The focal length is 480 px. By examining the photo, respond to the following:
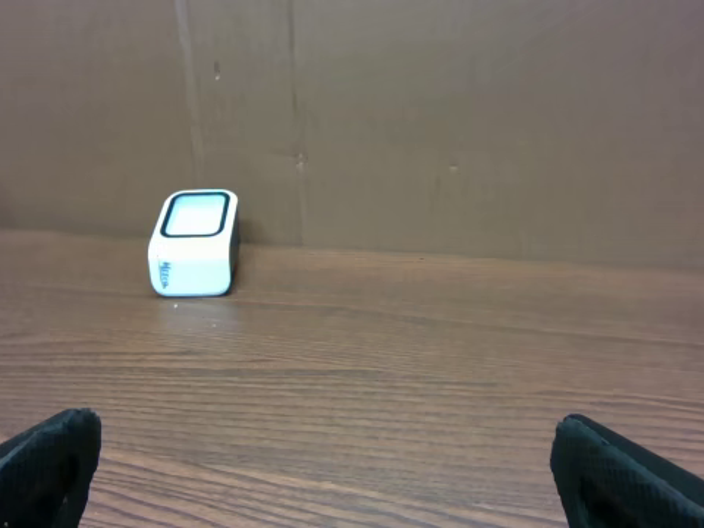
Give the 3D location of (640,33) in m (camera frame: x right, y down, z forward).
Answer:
(0.290, -0.233, 0.490)

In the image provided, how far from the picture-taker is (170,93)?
60.0 cm

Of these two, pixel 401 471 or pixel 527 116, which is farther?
pixel 527 116

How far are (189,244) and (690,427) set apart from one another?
1.530 ft

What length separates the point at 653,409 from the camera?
1.211 feet

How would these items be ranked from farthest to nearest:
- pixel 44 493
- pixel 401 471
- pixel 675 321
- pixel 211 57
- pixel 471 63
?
pixel 211 57
pixel 471 63
pixel 675 321
pixel 401 471
pixel 44 493

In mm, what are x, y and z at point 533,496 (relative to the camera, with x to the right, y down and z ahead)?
(112, 144, 299)

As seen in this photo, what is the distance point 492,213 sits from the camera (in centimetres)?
59.4

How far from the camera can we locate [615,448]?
7.8cm

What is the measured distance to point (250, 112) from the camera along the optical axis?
592 mm

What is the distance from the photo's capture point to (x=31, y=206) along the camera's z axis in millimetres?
713

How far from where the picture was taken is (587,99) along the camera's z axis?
20.61 inches

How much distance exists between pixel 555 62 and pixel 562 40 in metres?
0.022

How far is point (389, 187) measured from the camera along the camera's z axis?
602 mm

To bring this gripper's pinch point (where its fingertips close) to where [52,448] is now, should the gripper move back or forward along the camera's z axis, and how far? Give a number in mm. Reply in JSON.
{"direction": "back", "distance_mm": 17}

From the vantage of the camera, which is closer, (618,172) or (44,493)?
(44,493)

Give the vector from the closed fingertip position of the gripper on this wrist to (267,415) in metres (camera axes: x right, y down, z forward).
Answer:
(-0.059, 0.081, 0.264)

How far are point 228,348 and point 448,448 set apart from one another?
215mm

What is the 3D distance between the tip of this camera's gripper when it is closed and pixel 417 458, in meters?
0.254

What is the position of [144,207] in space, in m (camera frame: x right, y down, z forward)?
(-0.303, -0.082, 0.677)

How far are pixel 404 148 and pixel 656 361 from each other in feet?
1.112

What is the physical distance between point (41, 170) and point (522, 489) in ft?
2.433

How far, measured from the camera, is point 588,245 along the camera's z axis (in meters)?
0.589

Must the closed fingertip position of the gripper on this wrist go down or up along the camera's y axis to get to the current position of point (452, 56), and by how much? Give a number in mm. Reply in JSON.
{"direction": "up", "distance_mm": 263}

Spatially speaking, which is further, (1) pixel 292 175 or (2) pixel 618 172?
(1) pixel 292 175

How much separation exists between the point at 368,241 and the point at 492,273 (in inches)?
6.38

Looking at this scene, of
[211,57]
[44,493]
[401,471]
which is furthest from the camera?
[211,57]
